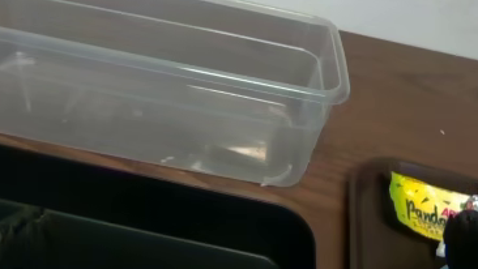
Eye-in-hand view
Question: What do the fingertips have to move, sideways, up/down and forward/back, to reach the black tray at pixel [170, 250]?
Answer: The arm brings its fingertips to the black tray at pixel [170, 250] by translating the gripper 0.050 meters to the left, 0.140 meters down and 0.123 meters forward.

